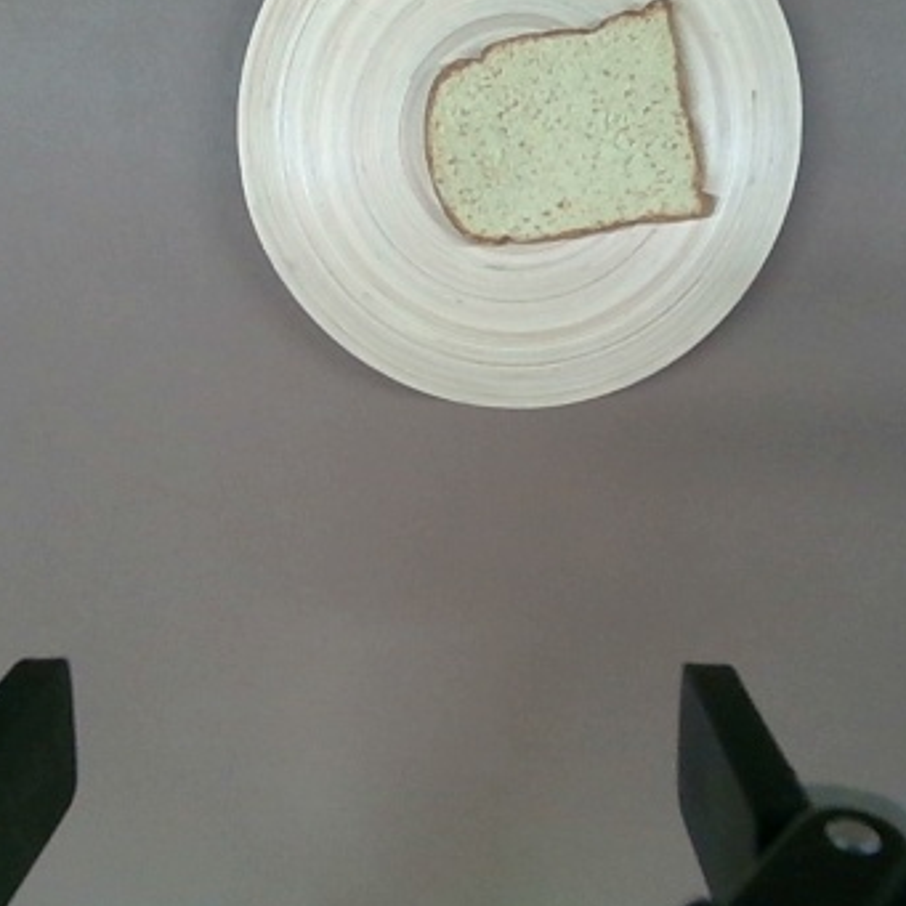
**Horizontal alignment with the bread at pixel (559, 131) requires moving which way, left or right?**
Going by the photo, right.

**What forward distance along the gripper's pointing direction separates the fingertips from the bread at pixel (559, 131)?**
About 407 millimeters, forward only.

